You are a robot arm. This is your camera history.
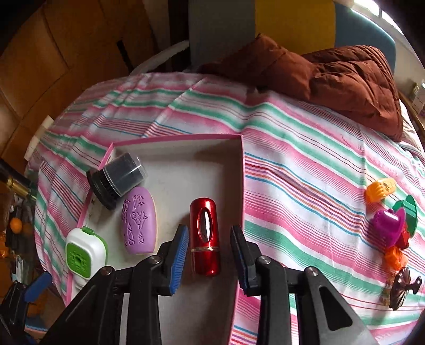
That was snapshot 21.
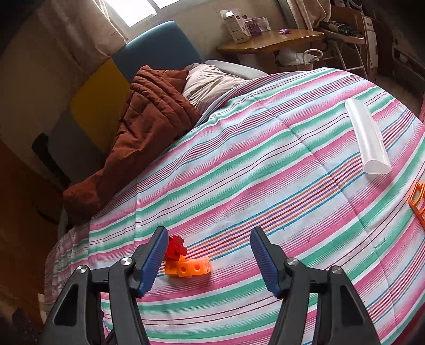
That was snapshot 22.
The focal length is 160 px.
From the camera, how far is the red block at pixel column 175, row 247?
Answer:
19.1 cm.
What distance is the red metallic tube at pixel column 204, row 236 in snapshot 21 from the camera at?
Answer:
13.2 cm.
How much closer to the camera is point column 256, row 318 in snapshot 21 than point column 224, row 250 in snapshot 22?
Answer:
9.1 cm.
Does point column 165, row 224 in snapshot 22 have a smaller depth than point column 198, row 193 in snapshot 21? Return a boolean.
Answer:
False
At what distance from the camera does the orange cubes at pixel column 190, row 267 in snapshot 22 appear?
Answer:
18.1 cm.
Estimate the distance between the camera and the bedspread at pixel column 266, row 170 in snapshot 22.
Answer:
22.4 cm.
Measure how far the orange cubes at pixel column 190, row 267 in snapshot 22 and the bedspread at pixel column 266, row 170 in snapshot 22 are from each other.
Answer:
16.6 cm.
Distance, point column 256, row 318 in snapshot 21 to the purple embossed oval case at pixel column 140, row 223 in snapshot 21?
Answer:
14.0 cm.
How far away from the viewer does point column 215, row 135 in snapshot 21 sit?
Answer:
17.9 cm.
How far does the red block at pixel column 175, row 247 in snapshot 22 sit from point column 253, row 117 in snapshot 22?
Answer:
26.5 cm.
